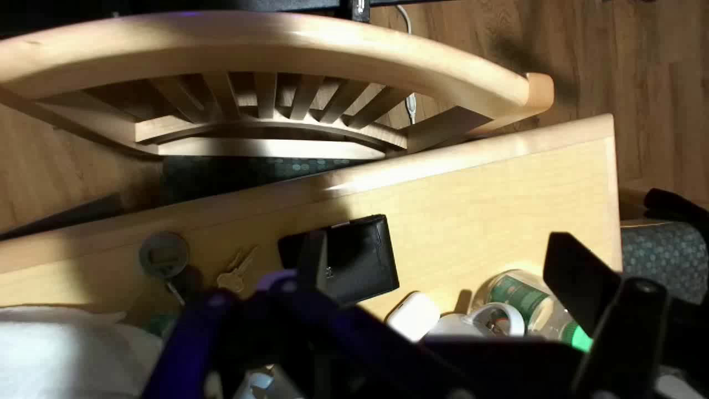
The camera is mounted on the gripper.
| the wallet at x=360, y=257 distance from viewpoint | 422 millimeters |
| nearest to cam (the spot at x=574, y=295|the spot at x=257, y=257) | The spot at x=574, y=295 |
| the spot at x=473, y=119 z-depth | 426 millimeters |
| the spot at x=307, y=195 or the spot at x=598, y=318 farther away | The spot at x=307, y=195 |
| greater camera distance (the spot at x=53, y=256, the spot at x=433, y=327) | The spot at x=433, y=327 |
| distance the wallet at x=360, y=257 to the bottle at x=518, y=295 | 177 millimeters |
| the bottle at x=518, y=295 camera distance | 439 millimeters |
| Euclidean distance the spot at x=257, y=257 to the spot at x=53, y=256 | 184 millimeters |
